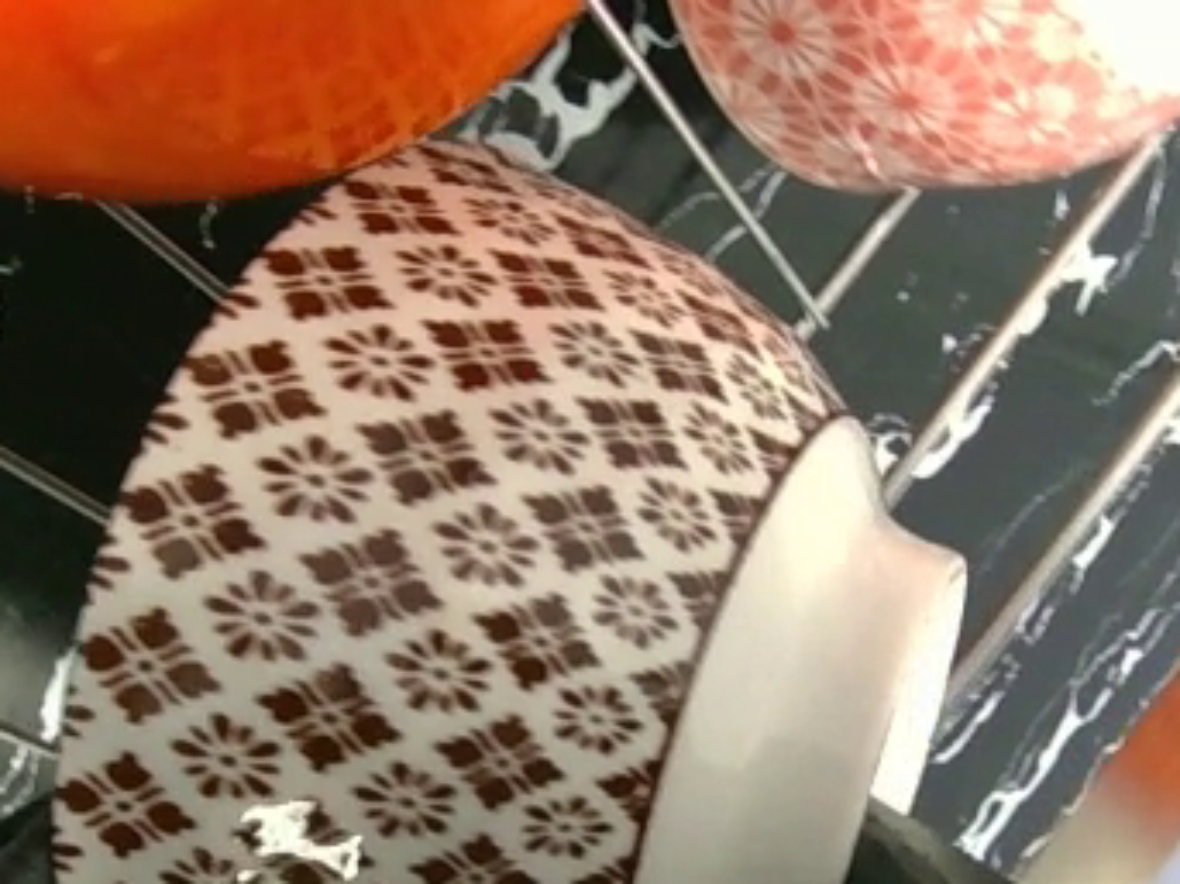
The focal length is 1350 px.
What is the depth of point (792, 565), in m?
0.11
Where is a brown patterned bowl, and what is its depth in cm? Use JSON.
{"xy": [517, 634], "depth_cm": 10.5}
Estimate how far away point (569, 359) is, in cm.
11.2
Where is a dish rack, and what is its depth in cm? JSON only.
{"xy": [806, 297], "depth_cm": 25.5}
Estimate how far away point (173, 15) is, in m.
0.09
